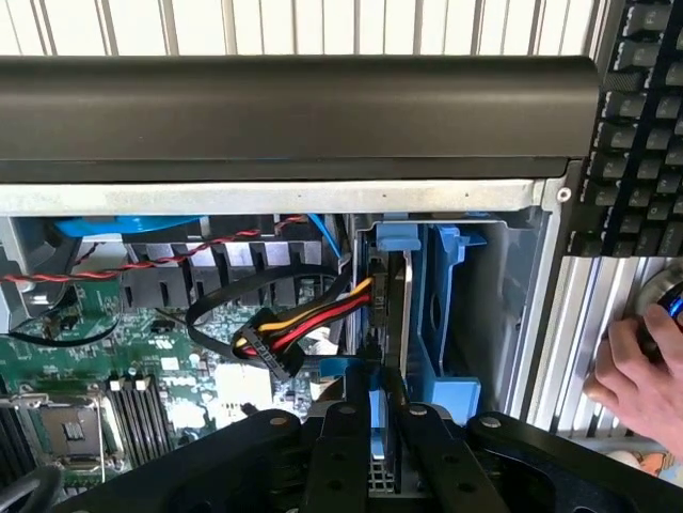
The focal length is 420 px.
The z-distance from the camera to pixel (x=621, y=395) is 35.7 cm.
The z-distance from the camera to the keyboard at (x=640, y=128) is 26.6 cm.
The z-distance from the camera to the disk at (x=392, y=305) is 17.8 cm.
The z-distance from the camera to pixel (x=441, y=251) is 20.4 cm.
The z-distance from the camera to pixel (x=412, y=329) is 22.9 cm.
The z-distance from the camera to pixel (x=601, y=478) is 8.1 cm.
